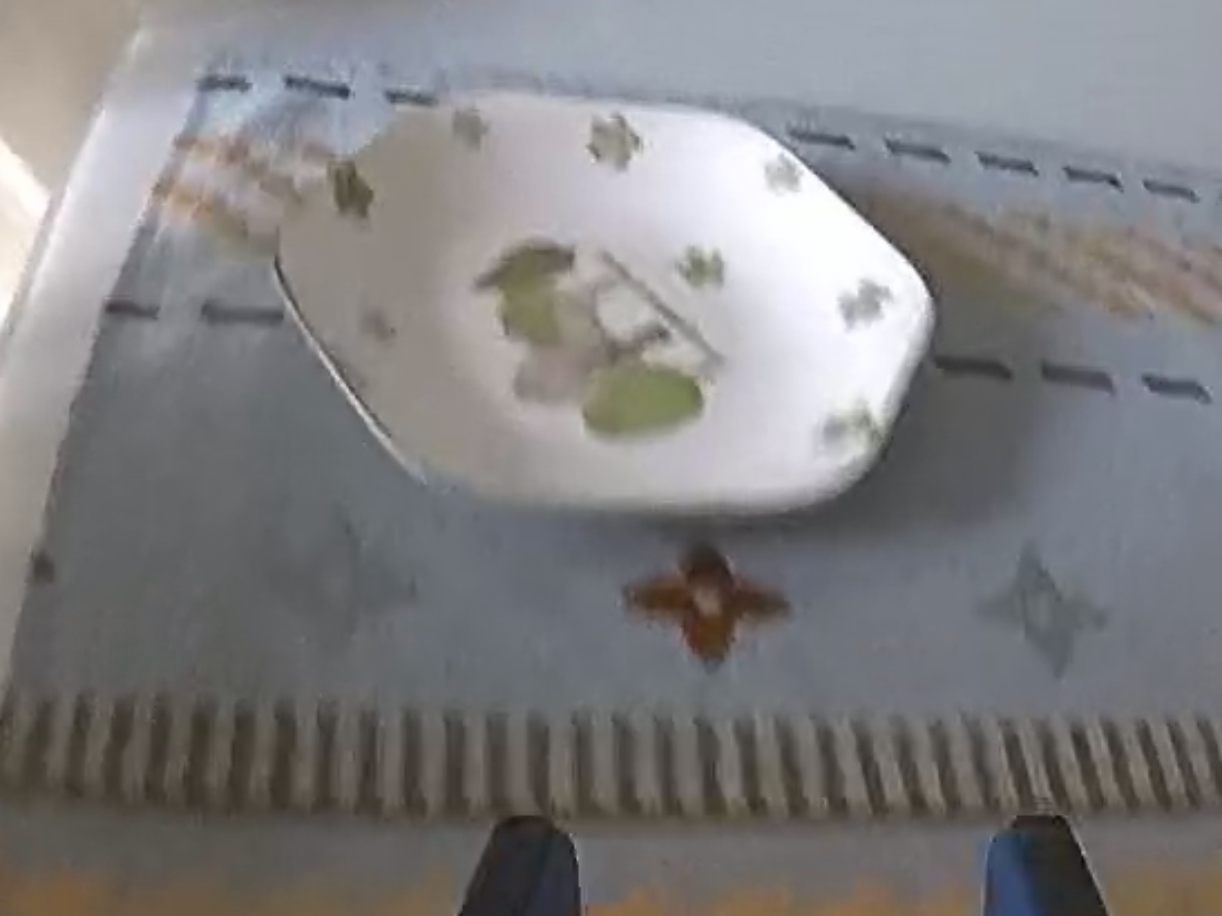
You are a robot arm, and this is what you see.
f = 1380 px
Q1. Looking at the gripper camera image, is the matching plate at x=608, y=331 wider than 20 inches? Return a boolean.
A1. False

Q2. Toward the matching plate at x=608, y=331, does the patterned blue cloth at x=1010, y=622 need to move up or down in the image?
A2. Up

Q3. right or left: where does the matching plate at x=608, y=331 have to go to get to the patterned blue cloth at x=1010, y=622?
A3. Right

